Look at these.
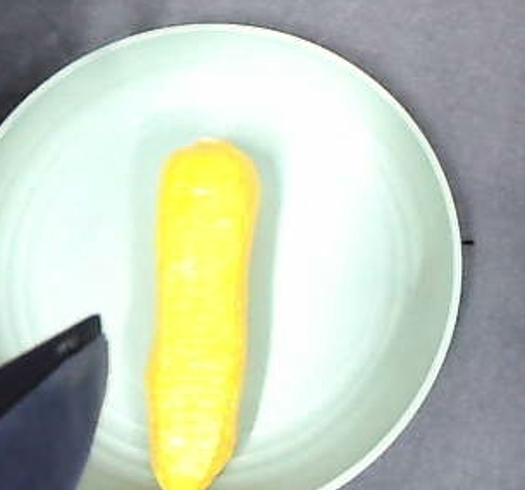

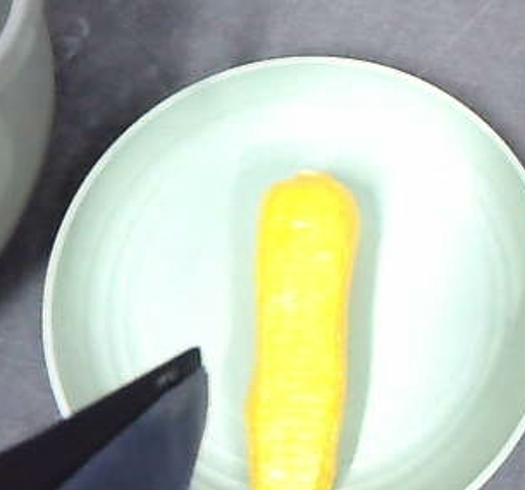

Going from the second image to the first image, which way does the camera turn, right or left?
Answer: right
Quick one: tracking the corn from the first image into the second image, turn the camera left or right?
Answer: right
